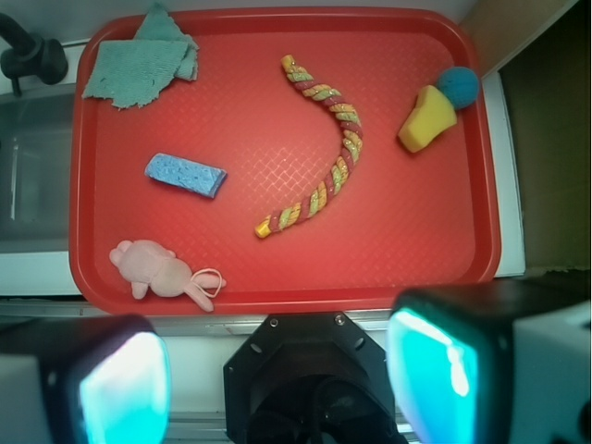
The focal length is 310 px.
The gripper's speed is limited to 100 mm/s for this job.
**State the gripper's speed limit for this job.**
The gripper's speed limit is 100 mm/s.

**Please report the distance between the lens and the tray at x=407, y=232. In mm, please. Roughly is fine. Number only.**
289

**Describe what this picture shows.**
A camera looks down past a gripper at a red tray holding a twisted rope-like piece, a pink plush toy, a blue sponge-like block, a green cloth, a yellow piece and a blue ball.

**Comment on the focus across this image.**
The tray and the things on it are fairly clear, while the glowing gripper parts close to the camera are blurred.

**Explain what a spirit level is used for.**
A spirit level is used to check whether a surface is perfectly horizontal or vertical.

